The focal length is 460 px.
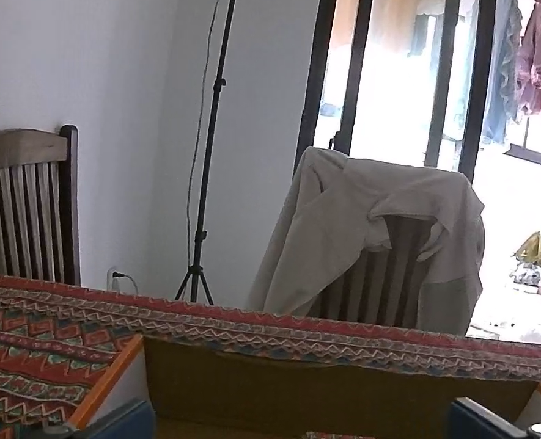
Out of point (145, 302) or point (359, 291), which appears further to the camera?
point (359, 291)

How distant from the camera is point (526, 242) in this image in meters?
3.497

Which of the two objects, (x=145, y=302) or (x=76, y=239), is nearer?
(x=145, y=302)

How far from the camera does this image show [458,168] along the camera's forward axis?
1962mm

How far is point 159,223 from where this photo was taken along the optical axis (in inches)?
73.53

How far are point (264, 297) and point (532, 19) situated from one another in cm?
253.0

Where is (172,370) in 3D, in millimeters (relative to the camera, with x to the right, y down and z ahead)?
(-75, 111, 325)

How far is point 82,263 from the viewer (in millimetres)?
1269

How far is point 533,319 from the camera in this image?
2981mm

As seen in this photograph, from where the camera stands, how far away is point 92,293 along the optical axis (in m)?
0.586

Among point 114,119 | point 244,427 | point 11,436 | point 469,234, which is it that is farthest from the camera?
point 114,119

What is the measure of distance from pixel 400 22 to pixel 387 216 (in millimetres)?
1340

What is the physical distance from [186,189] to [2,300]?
1347mm

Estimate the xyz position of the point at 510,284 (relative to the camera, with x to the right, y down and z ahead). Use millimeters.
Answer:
(2031, 503, 3469)

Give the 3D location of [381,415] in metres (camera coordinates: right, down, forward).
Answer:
(0.086, 0.151, 0.324)

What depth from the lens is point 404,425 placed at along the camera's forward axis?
324 millimetres

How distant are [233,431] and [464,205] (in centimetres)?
92.7

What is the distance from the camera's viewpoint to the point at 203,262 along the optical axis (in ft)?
6.095

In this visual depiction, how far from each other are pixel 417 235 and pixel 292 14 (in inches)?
46.83

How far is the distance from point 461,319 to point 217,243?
1068 millimetres

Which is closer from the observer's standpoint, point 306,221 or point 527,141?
point 306,221

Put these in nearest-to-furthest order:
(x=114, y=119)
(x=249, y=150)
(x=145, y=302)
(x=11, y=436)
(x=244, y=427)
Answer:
(x=11, y=436) → (x=244, y=427) → (x=145, y=302) → (x=114, y=119) → (x=249, y=150)

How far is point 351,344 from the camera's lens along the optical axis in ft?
1.734
